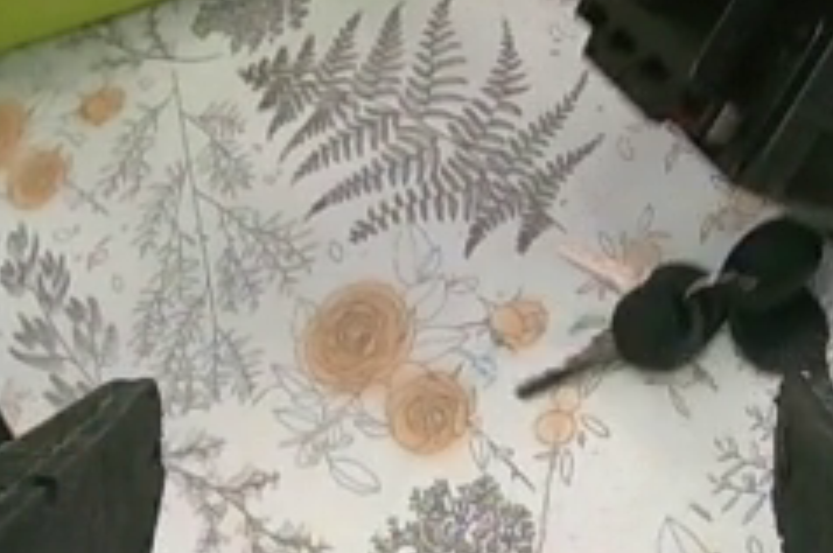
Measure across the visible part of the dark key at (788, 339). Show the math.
True size ≈ 2.5 cm
Opposite edges: (745, 354), (828, 327)
Apparent size = √((828 − 745)² + (354 − 327)²) = 87 px
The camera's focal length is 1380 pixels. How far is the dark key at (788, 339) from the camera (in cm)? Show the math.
Distance = focal length × true size ÷ apparent size = 1380 × 2.5 ÷ 87 = 39.7 cm
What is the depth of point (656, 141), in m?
0.449
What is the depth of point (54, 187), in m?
0.545
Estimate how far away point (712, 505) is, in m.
0.383
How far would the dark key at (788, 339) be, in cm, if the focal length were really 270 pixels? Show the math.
Distance = focal length × true size ÷ apparent size = 270 × 2.5 ÷ 87 = 7.8 cm
